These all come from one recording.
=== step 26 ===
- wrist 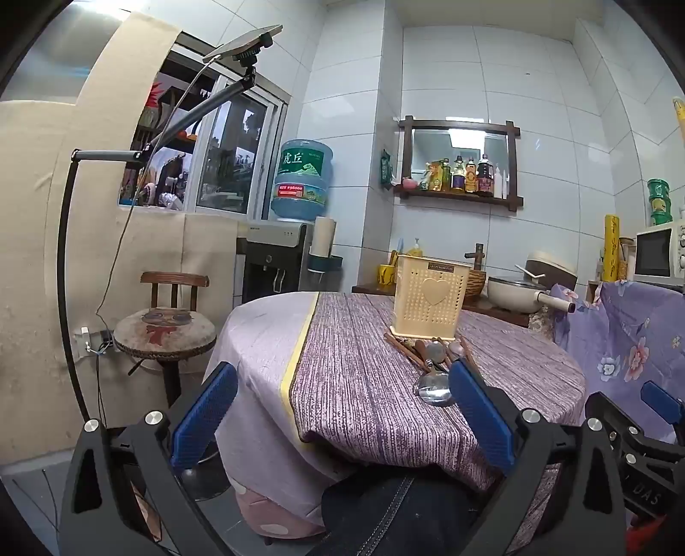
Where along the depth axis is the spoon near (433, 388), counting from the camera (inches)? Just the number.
10.7
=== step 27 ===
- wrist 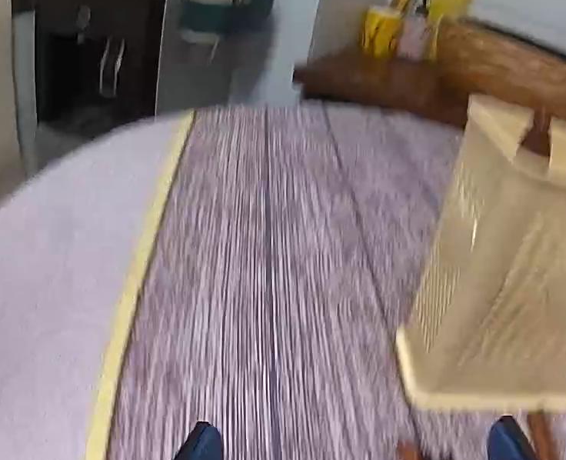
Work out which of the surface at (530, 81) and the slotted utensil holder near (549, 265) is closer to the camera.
slotted utensil holder near (549, 265)
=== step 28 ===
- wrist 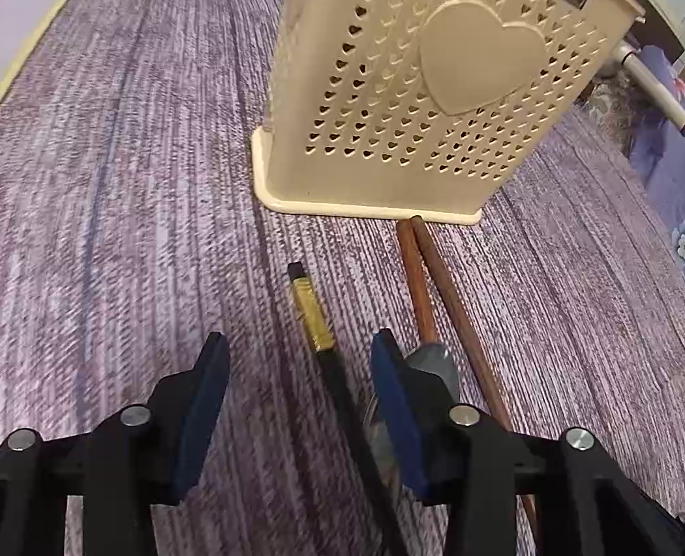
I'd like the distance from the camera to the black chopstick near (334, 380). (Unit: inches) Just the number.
5.7
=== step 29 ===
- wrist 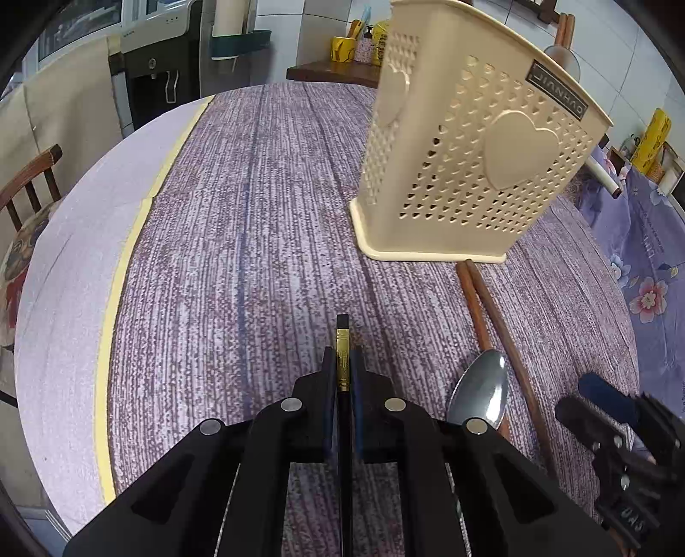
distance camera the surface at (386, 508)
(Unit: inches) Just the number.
3.5
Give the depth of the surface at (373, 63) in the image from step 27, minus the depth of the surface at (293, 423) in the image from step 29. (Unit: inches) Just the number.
33.6
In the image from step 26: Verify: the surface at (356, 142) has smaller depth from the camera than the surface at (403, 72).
Yes
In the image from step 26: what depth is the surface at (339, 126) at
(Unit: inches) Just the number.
48.7
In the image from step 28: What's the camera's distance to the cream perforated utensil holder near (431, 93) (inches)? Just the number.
5.5
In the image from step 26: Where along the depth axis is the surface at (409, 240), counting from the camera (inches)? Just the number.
59.6
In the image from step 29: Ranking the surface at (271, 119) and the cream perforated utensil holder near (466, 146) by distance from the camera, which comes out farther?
surface at (271, 119)
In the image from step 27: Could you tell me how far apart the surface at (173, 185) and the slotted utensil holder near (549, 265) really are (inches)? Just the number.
12.4
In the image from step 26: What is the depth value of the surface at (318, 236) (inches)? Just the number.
42.5
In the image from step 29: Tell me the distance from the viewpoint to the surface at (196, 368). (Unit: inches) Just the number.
4.5
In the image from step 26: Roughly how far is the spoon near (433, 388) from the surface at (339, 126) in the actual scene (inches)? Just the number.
54.7
